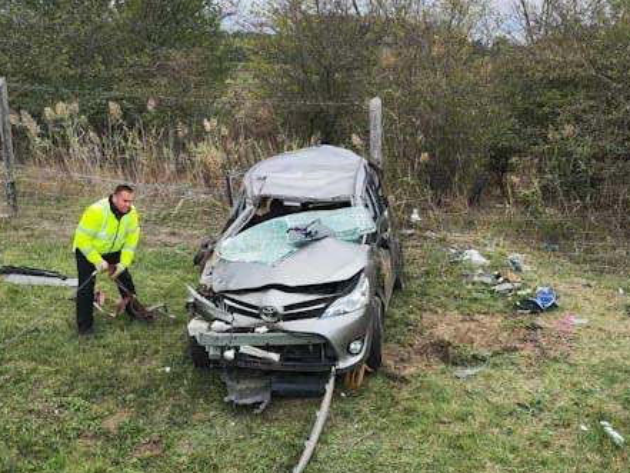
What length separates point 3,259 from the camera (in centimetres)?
826

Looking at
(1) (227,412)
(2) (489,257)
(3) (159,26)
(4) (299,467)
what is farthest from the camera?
(3) (159,26)

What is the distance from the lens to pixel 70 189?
1154 cm

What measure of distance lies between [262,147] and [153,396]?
7196mm

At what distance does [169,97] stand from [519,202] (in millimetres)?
7008

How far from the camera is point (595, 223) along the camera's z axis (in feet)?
30.2

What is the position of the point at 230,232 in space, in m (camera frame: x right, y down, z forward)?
(-0.73, -0.05, 6.03)

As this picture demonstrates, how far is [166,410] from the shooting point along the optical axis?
490cm

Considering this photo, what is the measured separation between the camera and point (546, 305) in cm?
664

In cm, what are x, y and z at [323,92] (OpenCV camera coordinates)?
(16, -263, 1233)

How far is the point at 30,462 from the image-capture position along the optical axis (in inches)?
169

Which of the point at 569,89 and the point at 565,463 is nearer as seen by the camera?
the point at 565,463

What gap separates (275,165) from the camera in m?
7.02

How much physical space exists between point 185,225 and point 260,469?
6315 mm

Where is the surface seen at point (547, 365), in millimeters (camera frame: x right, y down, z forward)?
(1831, 1001, 5398)

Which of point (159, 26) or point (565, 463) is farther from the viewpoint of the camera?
point (159, 26)

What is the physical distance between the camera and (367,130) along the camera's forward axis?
38.4 feet

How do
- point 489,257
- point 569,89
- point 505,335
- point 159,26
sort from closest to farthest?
point 505,335
point 489,257
point 569,89
point 159,26

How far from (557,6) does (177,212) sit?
27.0ft

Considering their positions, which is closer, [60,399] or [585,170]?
[60,399]

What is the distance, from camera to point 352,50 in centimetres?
1197

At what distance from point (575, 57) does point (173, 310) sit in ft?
22.4

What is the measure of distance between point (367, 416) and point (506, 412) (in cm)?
94
